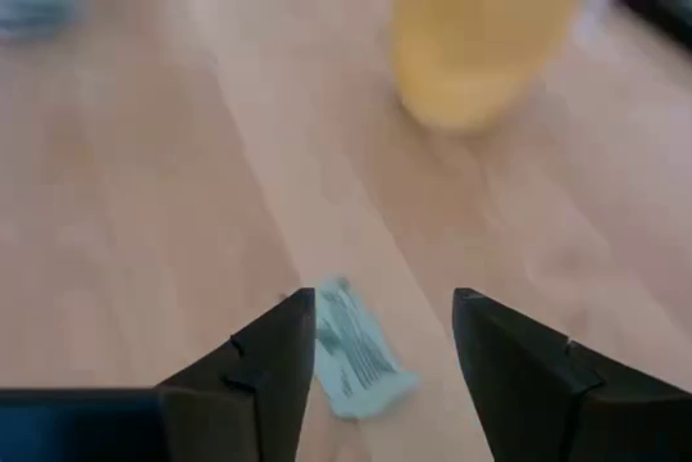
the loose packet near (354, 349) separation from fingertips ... 5.3 centimeters
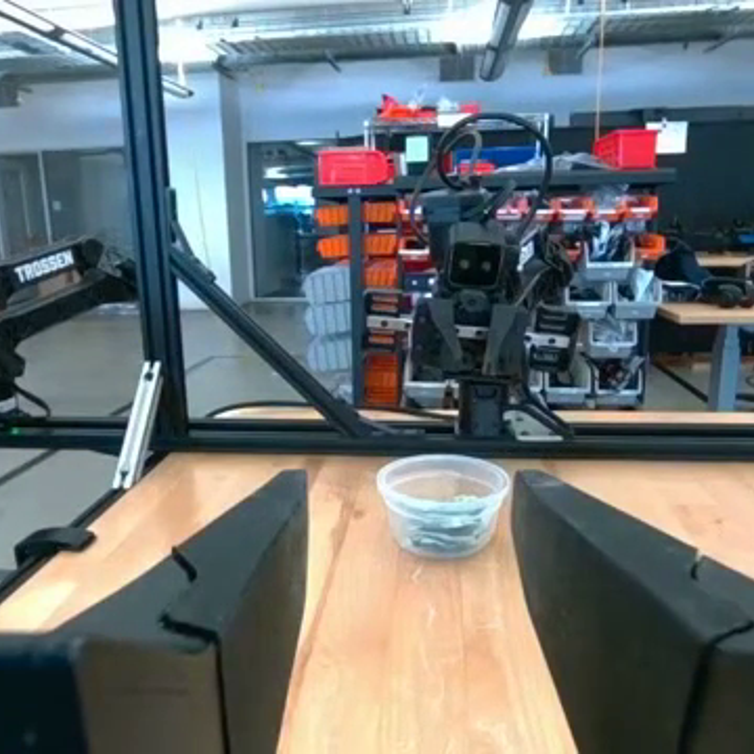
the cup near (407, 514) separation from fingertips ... 40.1 centimeters
